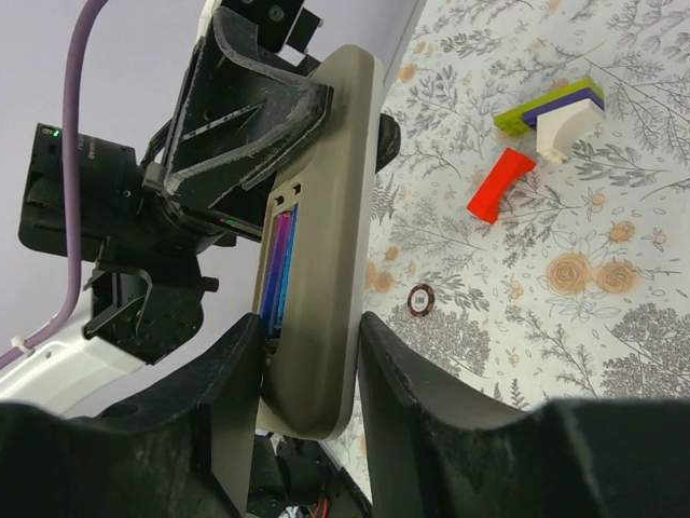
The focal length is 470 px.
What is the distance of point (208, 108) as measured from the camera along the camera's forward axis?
200 millimetres

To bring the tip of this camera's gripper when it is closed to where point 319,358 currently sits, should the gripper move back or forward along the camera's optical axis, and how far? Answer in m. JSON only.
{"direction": "back", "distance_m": 0.023}

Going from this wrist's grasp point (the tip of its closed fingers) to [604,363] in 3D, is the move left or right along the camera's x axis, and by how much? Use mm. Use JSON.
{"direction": "right", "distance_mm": 226}

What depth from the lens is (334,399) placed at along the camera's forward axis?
12.3 centimetres

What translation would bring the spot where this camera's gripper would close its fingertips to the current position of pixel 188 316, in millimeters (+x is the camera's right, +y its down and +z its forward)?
(-96, 20, 163)

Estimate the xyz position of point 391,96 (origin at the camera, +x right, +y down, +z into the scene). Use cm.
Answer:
(6.9, -24.2, 70.4)

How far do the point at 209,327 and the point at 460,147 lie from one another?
1.698 feet

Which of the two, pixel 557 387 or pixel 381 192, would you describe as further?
pixel 381 192

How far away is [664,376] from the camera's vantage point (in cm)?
36.6

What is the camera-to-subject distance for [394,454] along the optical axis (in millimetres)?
74

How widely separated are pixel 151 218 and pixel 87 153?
0.051 metres

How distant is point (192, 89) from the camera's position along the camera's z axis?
7.92 inches

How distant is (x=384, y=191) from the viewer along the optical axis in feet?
2.190

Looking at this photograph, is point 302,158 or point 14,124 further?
point 14,124

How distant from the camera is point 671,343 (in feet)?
1.206

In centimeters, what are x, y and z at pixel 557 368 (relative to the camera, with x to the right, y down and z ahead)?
(18.9, 9.8, 42.6)

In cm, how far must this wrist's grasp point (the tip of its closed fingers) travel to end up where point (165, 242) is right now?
17.4

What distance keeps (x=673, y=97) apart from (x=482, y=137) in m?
0.186

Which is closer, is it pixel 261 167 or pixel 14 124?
pixel 261 167

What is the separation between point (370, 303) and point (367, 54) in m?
0.493

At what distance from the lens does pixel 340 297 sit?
0.131m

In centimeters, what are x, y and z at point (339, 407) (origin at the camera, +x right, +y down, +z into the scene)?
(-0.2, 3.9, 12.4)

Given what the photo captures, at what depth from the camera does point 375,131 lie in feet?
0.505

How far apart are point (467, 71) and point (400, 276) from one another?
27.1 cm

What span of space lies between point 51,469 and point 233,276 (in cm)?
78.7

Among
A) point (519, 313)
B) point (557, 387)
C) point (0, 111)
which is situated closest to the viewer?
point (557, 387)

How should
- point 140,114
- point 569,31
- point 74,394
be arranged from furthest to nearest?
point 140,114
point 569,31
point 74,394
